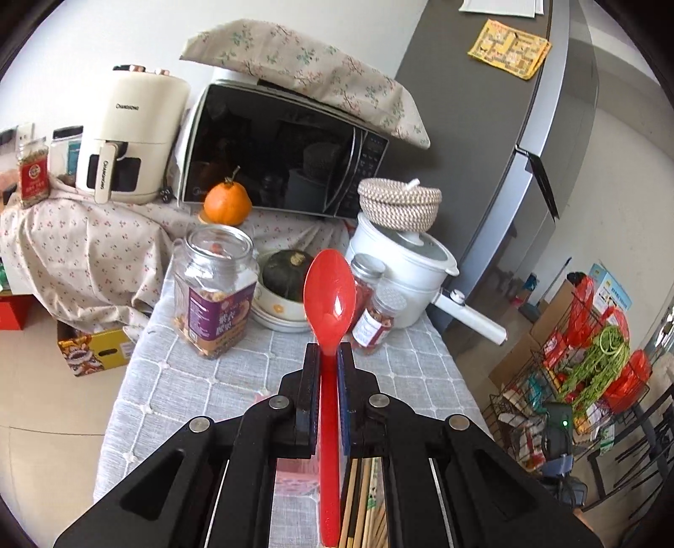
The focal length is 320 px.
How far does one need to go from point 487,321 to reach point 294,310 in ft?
1.425

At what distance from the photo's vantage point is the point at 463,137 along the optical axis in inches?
22.69

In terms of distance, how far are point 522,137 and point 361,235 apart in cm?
51.1

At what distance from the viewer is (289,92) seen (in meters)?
0.405

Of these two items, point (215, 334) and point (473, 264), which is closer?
point (215, 334)

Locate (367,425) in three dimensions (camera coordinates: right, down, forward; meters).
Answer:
(0.011, 0.040, 0.065)

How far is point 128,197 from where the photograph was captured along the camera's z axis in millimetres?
405

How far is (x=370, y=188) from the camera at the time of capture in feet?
1.532

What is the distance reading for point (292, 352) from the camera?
0.409 meters

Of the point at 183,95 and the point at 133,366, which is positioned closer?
the point at 133,366

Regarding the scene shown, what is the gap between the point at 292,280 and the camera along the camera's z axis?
0.411m

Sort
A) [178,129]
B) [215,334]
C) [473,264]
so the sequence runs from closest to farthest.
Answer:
[215,334], [178,129], [473,264]

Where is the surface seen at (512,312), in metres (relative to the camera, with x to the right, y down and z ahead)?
(1.758, 0.261, 2.019)

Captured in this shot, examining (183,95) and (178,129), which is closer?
(183,95)

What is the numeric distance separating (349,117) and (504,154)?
1.328ft

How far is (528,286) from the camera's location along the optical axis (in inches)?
79.77

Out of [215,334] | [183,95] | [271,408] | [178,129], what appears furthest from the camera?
[178,129]

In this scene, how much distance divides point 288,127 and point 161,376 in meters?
0.496

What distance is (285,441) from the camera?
0.197ft

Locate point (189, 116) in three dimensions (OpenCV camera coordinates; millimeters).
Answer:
(-287, -347, 392)

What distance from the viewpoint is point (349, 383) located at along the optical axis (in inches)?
3.16

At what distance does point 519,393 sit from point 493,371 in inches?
22.65

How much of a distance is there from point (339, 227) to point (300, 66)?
0.473 metres
